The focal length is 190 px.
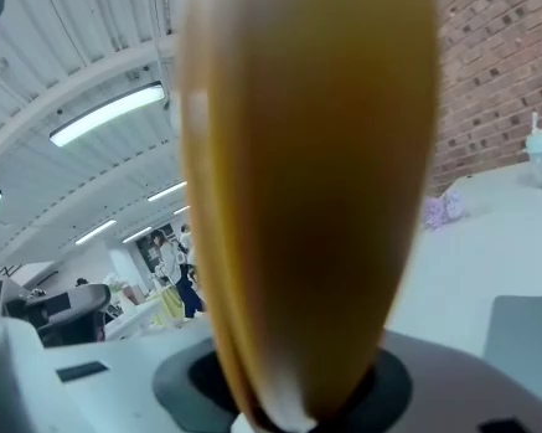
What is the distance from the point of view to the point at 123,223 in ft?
12.294

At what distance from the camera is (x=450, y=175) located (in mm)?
829

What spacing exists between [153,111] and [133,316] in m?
2.556

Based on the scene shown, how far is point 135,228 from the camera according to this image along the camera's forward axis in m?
3.786

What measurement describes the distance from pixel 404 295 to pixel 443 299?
3.07 inches

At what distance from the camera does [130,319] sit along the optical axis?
116.9 cm

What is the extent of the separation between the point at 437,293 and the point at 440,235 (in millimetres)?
238

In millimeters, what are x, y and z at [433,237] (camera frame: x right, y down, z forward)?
(449, 59, 413)

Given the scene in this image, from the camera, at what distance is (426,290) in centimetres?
27.6

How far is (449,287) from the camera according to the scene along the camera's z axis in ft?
0.796

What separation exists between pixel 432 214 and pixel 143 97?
2305 mm

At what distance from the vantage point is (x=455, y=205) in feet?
1.267

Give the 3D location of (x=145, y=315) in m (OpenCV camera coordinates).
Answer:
(-1.052, 0.813, 1.314)

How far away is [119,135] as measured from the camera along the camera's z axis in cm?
228.0

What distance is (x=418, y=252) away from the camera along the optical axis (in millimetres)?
401

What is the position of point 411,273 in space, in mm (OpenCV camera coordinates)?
(314, 130, 347)
